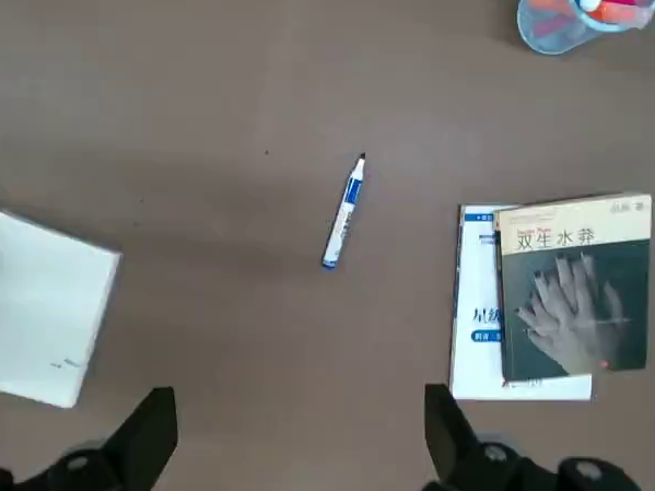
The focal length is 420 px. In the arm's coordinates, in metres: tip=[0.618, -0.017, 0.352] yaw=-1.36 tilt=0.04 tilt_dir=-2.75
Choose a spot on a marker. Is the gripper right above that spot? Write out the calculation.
Marker: pixel (343, 211)
Spot straight below the gripper: (318, 240)
Gap right in the picture ≈ 0.029 m
Gap up in the picture ≈ 0.035 m
Picture right, in the arm's axes = (cos(yaw), sin(yaw)) = (cos(-1.36), sin(-1.36)) = (0.209, -0.978)
Picture up, in the arm's axes = (-sin(yaw), cos(yaw)) = (0.978, 0.209)
Move = gap right * picture right + gap up * picture up = 0.029 * (0.209, -0.978) + 0.035 * (0.978, 0.209) = (0.040, -0.021) m
Target = tip + move = (0.618, -0.017) + (0.040, -0.021) = (0.658, -0.038) m
Length of the move = sqrt(0.040^2 + (-0.021)^2) = 0.045 m
Lined up (within 0.02 m)? 0.045 >= 0.02, so no
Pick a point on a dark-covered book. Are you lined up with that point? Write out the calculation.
Dark-covered book: pixel (571, 287)
Spot straight below the gripper: (318, 240)
Gap right in the picture ≈ 0.289 m
Gap up in the picture ≈ -0.054 m
Picture right, in the arm's axes = (cos(yaw), sin(yaw)) = (cos(-1.36), sin(-1.36)) = (0.209, -0.978)
Picture up, in the arm's axes = (-sin(yaw), cos(yaw)) = (0.978, 0.209)
Move = gap right * picture right + gap up * picture up = 0.289 * (0.209, -0.978) + (-0.054) * (0.978, 0.209) = (0.008, -0.294) m
Target = tip + move = (0.618, -0.017) + (0.008, -0.294) = (0.626, -0.311) m
Length of the move = sqrt(0.008^2 + (-0.294)^2) = 0.294 m
Lined up (within 0.02 m)? 0.294 >= 0.02, so no
